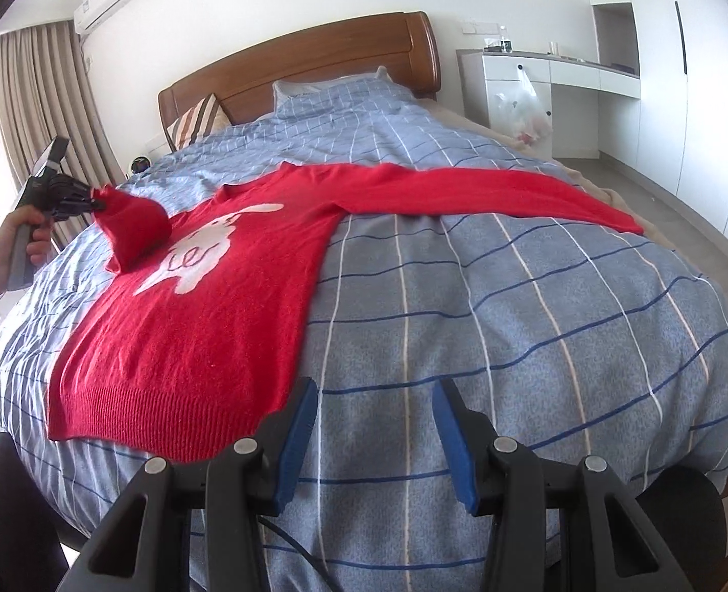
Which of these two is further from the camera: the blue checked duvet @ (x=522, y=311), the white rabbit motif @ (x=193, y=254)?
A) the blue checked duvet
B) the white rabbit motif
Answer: B
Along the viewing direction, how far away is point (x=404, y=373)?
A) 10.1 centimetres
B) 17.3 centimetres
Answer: B
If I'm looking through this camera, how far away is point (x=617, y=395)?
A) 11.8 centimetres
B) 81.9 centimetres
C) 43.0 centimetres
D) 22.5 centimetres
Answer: A
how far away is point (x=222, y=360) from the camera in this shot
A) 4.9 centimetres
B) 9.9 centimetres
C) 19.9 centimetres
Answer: C
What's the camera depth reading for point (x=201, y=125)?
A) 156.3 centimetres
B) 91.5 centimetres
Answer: A
